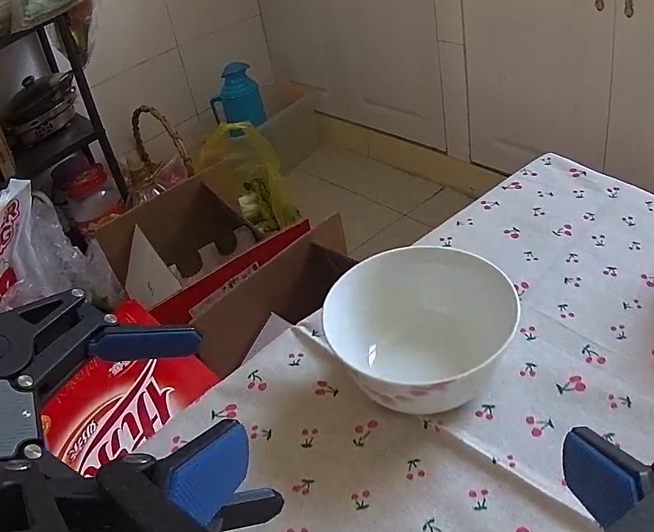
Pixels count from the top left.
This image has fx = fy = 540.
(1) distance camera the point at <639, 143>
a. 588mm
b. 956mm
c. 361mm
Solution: b
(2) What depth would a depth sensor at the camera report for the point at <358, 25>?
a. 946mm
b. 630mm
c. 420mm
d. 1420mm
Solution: d
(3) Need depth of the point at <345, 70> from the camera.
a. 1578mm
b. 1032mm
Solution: a
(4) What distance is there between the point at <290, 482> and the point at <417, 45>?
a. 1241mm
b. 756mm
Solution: a
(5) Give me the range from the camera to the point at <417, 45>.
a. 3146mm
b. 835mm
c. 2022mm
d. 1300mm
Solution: d
